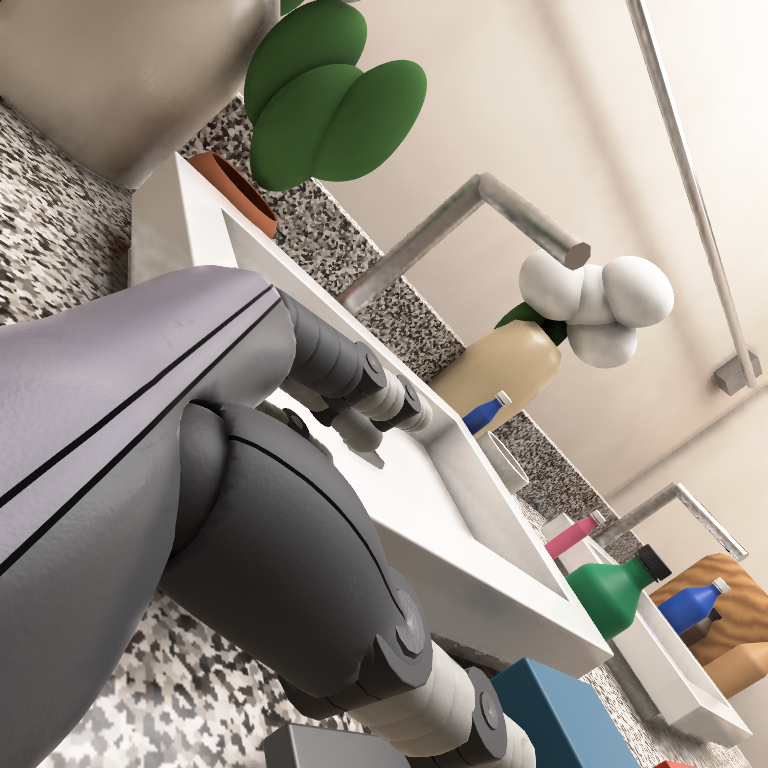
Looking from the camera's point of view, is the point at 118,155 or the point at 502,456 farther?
the point at 502,456

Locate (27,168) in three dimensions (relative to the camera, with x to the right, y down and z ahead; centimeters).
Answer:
(-25.0, -15.1, 39.9)

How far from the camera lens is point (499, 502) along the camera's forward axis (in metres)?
0.577

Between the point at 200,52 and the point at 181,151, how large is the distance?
18.2 centimetres

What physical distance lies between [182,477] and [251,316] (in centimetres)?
4.1

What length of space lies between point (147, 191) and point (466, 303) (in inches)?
38.22

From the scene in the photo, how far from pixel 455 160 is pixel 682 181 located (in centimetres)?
50.7

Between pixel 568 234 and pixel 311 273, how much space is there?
1.299ft

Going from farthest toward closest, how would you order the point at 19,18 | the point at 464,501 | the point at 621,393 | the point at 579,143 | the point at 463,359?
1. the point at 621,393
2. the point at 579,143
3. the point at 463,359
4. the point at 464,501
5. the point at 19,18

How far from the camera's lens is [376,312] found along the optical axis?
828 mm

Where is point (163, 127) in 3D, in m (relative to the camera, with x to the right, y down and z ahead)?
(-0.187, -0.218, 0.482)

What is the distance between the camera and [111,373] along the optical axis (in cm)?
6.6

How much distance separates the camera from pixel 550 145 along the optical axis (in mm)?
1136

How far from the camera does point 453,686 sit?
0.350 ft

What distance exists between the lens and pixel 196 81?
1.524 ft

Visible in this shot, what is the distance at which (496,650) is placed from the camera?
0.393m

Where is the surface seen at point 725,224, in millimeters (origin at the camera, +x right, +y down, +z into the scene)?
(858, -401, 1429)

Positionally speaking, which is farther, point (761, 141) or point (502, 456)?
point (761, 141)

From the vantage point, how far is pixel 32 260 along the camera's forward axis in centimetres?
32.6

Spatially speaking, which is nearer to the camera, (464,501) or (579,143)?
(464,501)

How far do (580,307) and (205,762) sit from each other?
0.802m

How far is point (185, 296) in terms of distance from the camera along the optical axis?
94mm

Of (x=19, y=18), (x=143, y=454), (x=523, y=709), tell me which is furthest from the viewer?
(x=19, y=18)
